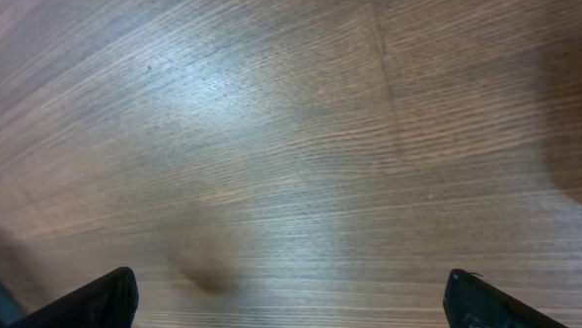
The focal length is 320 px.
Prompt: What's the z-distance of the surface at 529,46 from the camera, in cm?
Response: 15.9 cm.

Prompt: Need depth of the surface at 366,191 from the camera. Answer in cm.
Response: 22.4 cm.

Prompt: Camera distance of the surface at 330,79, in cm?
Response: 20.1 cm.

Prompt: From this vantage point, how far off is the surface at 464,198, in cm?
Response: 20.1 cm.

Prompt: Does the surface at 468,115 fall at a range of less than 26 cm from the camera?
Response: Yes.

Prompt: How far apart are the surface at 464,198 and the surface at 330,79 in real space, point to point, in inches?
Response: 4.4 in.

